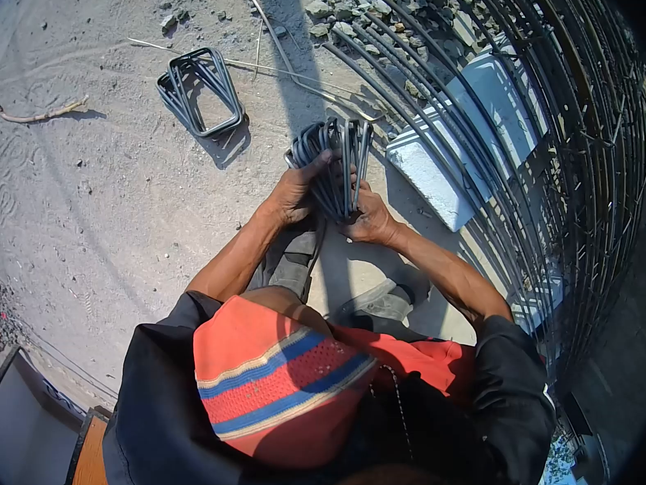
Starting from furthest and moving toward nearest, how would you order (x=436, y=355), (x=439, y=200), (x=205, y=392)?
(x=439, y=200)
(x=436, y=355)
(x=205, y=392)

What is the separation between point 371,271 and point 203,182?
39.0 cm

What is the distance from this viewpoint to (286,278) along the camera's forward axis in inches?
16.88

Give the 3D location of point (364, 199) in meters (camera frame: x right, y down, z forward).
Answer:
(0.062, -0.065, 0.377)

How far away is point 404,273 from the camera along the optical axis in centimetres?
53.5

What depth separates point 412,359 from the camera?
328mm

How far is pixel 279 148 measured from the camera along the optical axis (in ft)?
1.310

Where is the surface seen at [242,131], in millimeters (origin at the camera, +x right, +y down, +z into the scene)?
(-130, -184, 376)

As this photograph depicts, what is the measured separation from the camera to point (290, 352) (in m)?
0.108

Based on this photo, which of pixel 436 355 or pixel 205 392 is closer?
pixel 205 392

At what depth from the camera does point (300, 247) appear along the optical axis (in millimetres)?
426

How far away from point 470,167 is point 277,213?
0.326m

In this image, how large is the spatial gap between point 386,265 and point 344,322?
6.79 inches

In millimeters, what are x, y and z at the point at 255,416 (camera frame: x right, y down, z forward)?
(-29, 81, 94)

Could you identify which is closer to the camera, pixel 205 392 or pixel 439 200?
pixel 205 392

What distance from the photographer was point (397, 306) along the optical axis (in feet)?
1.667

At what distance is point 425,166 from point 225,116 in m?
0.330

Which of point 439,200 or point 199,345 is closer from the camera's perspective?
point 199,345

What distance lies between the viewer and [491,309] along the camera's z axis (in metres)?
0.293

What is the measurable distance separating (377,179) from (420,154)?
110 millimetres

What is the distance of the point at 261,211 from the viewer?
0.338 meters

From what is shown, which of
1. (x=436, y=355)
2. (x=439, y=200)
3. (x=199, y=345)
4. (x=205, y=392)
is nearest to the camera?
(x=205, y=392)

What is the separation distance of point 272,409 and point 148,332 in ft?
0.450
